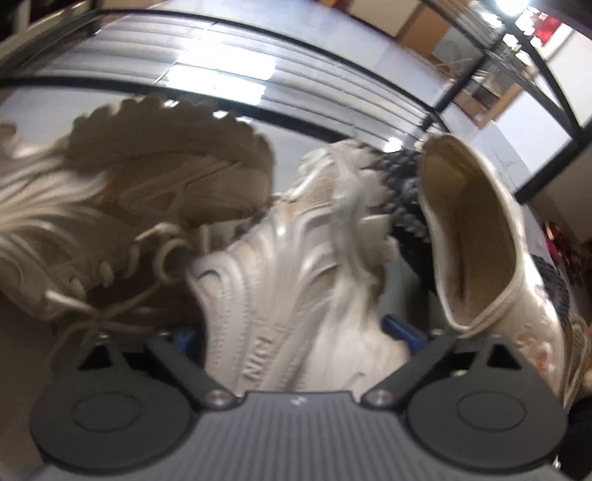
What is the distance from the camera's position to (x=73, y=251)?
0.10 metres

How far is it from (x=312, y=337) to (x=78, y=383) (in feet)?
0.29

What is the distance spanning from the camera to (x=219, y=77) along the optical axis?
0.32 metres

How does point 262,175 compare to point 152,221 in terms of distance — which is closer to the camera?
point 152,221

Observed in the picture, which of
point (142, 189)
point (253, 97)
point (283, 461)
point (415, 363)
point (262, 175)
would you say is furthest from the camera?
point (253, 97)

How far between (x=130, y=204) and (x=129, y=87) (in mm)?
167

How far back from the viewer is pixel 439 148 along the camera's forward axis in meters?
0.19

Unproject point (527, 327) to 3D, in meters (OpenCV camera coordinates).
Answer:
(0.108, 0.034, 0.092)

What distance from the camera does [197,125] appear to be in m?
0.13

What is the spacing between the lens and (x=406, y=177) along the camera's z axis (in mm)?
221

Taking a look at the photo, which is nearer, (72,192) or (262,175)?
(72,192)

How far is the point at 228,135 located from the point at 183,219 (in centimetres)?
5.3

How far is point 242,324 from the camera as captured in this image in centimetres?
9.9

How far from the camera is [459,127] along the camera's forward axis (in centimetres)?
79.0

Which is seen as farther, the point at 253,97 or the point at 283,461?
the point at 253,97

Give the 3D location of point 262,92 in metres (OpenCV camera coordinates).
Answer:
(-0.050, -0.224, 0.331)

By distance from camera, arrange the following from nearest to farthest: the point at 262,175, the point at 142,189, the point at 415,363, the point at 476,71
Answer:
the point at 415,363, the point at 142,189, the point at 262,175, the point at 476,71

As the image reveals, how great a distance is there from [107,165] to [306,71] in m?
0.44

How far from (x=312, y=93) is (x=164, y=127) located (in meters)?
0.34

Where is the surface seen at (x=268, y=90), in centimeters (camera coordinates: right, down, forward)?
(-4.2, -23.4, 34.0)

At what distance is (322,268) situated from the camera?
118 millimetres

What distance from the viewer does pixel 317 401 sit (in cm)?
6.3
